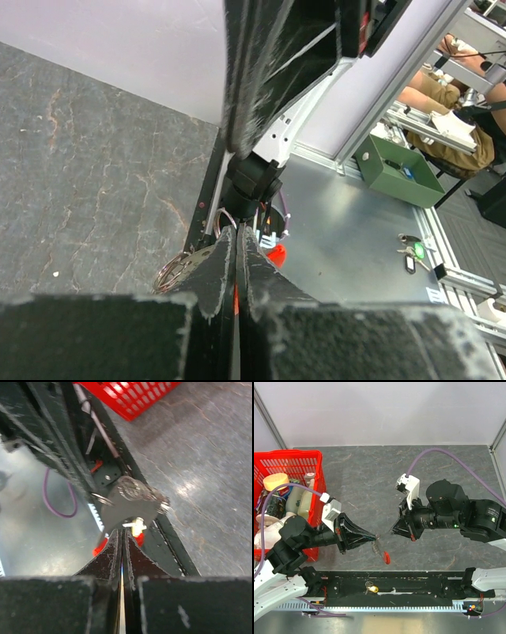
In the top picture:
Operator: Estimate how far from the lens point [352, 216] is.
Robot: Close to 0.776 meters.
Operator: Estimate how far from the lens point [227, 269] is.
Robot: Close to 0.097 meters.
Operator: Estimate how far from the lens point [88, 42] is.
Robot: Close to 0.748 meters.
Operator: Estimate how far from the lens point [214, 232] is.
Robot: Close to 0.584 meters.
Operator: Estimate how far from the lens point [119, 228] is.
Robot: Close to 0.516 meters.
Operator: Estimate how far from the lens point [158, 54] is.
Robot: Close to 0.755 meters.
